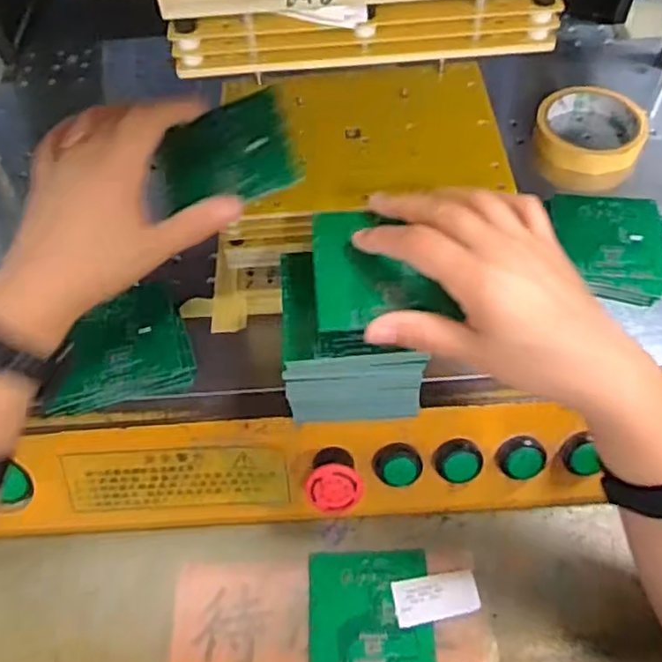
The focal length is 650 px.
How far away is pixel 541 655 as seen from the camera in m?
0.42

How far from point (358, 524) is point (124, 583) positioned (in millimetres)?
170

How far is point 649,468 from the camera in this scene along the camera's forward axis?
0.32 m

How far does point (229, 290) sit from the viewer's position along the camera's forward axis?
1.627 feet

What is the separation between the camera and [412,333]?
331mm

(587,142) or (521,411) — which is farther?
(587,142)

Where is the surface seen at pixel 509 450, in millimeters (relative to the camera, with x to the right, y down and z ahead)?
(122, 81, 446)

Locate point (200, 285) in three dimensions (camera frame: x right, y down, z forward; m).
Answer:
(-0.103, -0.036, 0.515)

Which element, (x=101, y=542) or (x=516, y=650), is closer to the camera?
(x=516, y=650)

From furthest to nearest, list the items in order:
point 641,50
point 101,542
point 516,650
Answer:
1. point 641,50
2. point 101,542
3. point 516,650

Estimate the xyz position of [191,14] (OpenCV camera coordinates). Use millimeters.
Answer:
(-67, -153, 317)

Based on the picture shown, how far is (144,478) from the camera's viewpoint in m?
0.46

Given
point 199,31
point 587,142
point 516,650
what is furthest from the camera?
point 587,142

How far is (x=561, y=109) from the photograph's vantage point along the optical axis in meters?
0.59

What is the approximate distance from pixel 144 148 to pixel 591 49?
52.8cm

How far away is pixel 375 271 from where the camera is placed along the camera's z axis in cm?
37.0

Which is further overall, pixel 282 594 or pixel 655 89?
pixel 655 89

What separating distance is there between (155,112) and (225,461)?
228 mm

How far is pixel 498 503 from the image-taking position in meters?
0.47

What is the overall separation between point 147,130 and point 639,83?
532 mm

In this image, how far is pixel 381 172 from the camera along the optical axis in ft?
1.47

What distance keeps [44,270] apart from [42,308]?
0.065ft

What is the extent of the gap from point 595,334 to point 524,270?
4.7 cm
